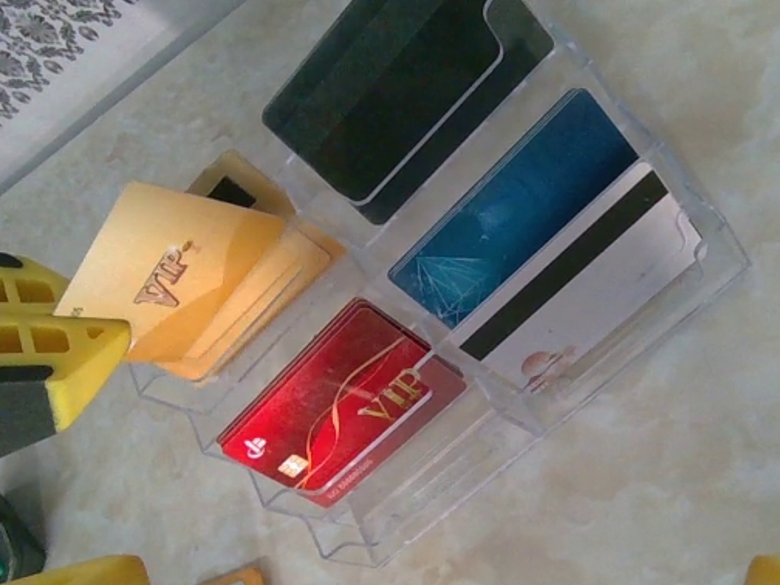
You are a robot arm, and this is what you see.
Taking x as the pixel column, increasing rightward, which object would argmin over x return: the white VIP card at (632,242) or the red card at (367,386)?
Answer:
the red card
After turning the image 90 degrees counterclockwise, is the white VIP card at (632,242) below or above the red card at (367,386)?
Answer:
above
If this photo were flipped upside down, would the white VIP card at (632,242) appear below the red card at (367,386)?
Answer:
yes
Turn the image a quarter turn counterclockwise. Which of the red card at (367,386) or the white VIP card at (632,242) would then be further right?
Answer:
the red card
